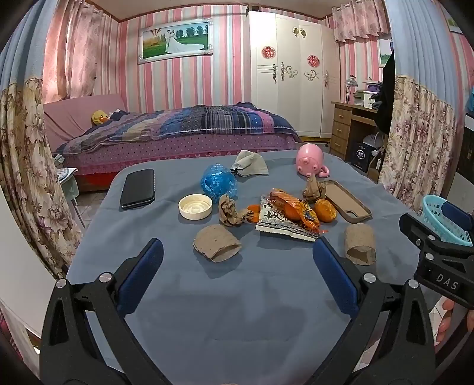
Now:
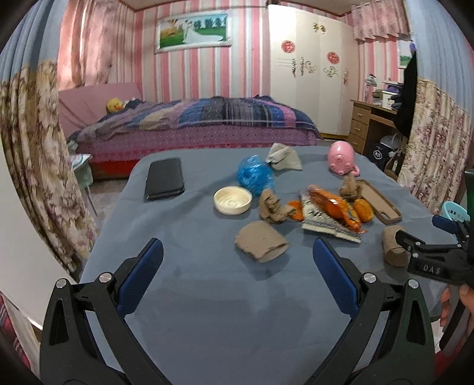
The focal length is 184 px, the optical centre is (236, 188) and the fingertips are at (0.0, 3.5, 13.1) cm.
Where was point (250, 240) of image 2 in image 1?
[204, 242]
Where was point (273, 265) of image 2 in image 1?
[227, 265]
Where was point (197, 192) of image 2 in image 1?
[166, 200]
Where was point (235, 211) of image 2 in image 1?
[196, 216]
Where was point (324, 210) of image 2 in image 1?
[283, 212]
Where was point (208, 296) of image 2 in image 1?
[167, 291]
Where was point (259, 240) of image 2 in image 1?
[211, 242]
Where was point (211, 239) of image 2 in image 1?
[173, 242]
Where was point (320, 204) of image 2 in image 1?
[280, 206]
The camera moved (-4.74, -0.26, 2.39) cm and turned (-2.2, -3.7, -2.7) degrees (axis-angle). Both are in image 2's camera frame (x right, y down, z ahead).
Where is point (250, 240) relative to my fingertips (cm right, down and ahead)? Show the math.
Same point in image 1: (204, 242)
Lens distortion: small
Corrected for the turn = (204, 242) rotated by (2.2, 3.7, 2.7) degrees = (214, 233)
Shift in x = 214 - 250 = -36 px
Pixels from centre = 214 - 236 = -22 px
Depth = (focal length * move right - pixels from centre * move ahead) / shift = (184 * (-4.74) - (-22) * 2.39) / (-36) = (-872.16 - (-52.58)) / (-36) = -819.58 / (-36) = 22.8 cm
Right of the camera: about 1.8 cm
Down from the camera: about 6.7 cm
Offset = (right, down, depth) - fingertips = (1.8, 6.7, 22.8) - (0.0, 3.5, 13.1) = (1.8, 3.2, 9.7) cm
Between the fingers? no
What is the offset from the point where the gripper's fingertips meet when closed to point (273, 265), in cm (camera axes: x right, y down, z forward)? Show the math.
Same point in image 1: (227, 265)
Lens distortion: too large to triangulate
Depth: about 20.5 cm
Right of the camera: about 4.5 cm
Down from the camera: about 9.3 cm
Offset = (right, down, depth) - fingertips = (4.5, 9.3, 20.5) - (0.0, 3.5, 13.1) = (4.5, 5.8, 7.4) cm
Between the fingers? no
